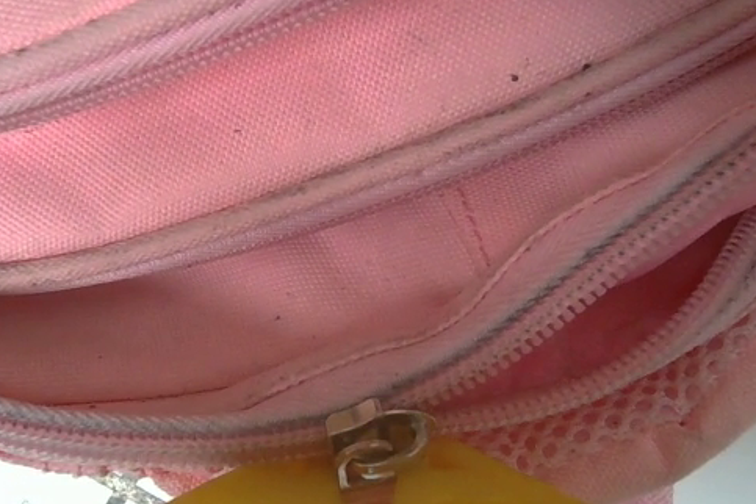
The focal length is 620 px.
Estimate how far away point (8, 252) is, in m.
0.079
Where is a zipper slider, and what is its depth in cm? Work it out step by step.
Position in the image: (374, 442)
Endpoints: (332, 451), (434, 426)
Size in the image = sqrt((434 - 332)^2 + (451 - 426)^2) = 105 px
Real size ≈ 1.4 cm
Distance = focal length * real size / size in the image = 620 * 1.4 / 105 = 8.3 cm
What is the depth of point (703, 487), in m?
0.154
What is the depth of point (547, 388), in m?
0.088
